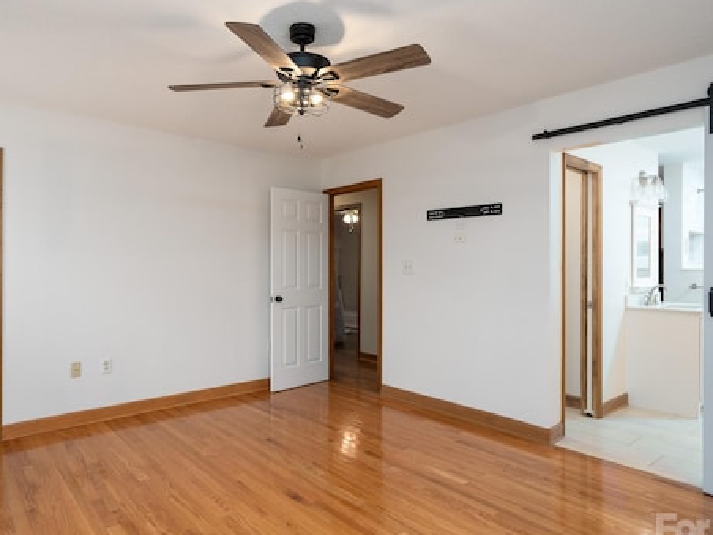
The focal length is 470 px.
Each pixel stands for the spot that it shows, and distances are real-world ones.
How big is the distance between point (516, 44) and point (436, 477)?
252 centimetres

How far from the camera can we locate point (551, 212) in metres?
3.54

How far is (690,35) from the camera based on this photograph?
8.57ft

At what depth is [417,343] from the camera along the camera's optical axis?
4.40m

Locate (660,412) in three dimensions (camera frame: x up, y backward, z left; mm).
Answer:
(-1267, -4355, -2623)

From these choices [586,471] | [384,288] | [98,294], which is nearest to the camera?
[586,471]

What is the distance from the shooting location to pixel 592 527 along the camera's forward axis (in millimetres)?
2410

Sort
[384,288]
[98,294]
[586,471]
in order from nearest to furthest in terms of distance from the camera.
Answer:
[586,471]
[98,294]
[384,288]

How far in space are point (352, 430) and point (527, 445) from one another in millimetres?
1266

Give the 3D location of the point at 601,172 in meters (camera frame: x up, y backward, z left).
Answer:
(0.82, -4.27, -2.09)

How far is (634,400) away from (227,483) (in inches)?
148

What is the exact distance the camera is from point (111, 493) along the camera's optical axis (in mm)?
2515

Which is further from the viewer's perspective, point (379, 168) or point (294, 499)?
point (379, 168)

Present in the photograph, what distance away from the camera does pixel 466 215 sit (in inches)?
158

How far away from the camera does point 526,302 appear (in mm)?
3649

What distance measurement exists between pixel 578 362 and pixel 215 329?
335cm

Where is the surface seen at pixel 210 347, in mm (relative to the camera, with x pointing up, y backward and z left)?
(-775, -4403, 1416)

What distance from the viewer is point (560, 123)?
11.4 ft

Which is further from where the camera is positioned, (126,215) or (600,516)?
(126,215)

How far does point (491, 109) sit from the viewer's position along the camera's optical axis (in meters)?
3.73

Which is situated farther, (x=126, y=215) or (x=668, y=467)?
(x=126, y=215)

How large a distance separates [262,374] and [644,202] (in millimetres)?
4085

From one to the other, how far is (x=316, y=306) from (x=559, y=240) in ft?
8.43
